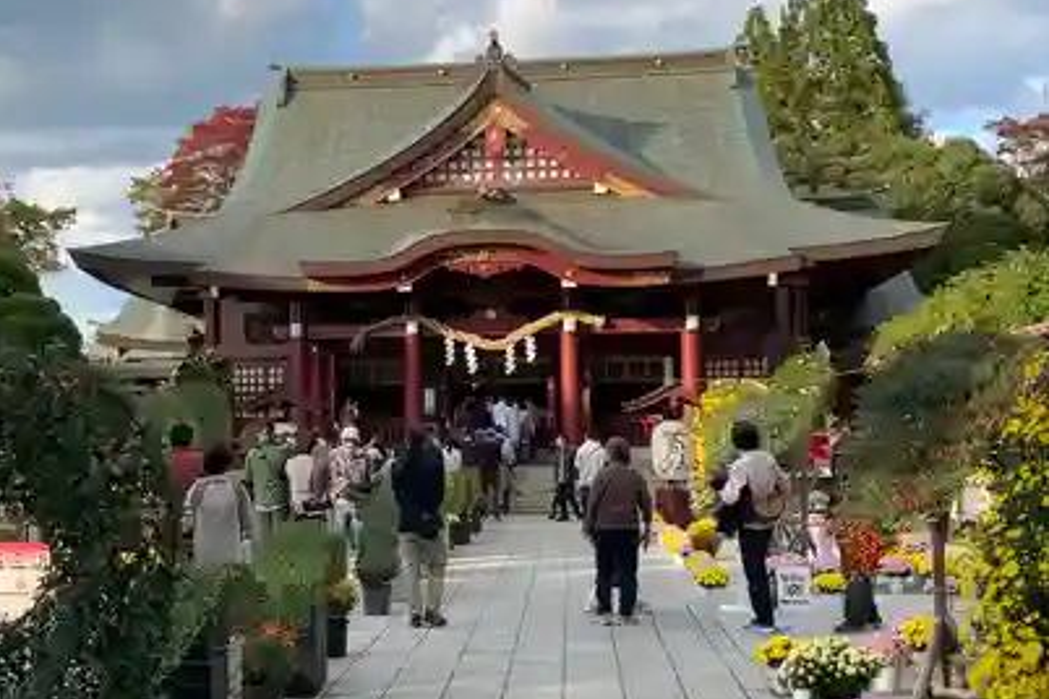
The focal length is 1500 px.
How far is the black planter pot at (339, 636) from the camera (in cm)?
1119.5
